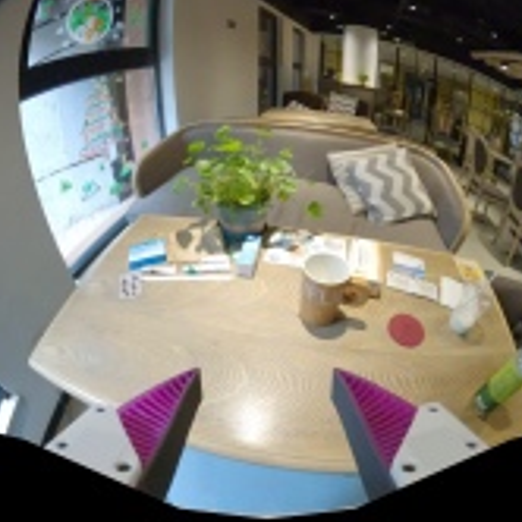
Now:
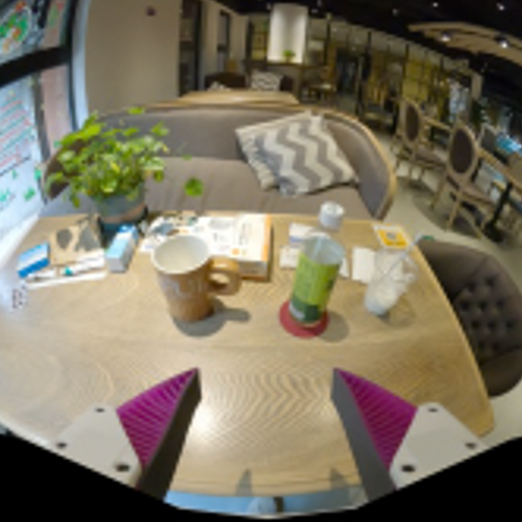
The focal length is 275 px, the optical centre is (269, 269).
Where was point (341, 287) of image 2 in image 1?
[432, 309]
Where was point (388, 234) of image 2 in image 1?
[466, 267]
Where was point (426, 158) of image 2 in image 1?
[490, 193]
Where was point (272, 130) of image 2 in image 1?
[362, 159]
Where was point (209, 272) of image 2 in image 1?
[345, 286]
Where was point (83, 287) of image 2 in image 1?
[208, 286]
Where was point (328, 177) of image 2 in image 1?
[411, 209]
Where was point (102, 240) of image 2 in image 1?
[224, 246]
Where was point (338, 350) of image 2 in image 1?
[430, 359]
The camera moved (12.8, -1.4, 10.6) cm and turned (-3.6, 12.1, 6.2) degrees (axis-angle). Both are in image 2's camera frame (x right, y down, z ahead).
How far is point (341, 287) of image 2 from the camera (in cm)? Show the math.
Match in image 1: (432, 309)
Lens distortion: too large to triangulate
Depth ~ 54.8 cm
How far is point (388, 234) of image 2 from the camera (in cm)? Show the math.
Match in image 1: (466, 267)
Lens distortion: too large to triangulate
Depth ~ 71.0 cm
